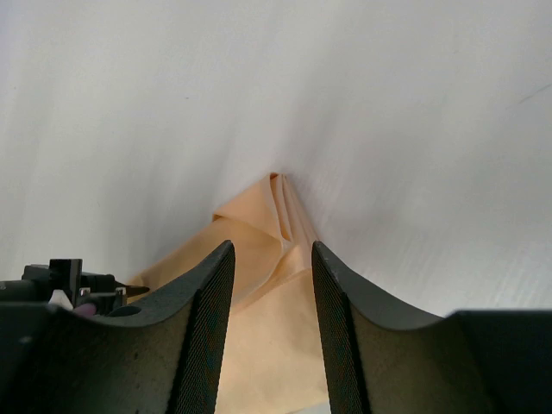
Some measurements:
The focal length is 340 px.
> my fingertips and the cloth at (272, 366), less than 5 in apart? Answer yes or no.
No.
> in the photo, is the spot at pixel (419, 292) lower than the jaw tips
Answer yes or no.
Yes.
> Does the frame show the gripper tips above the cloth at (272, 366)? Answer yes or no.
Yes.
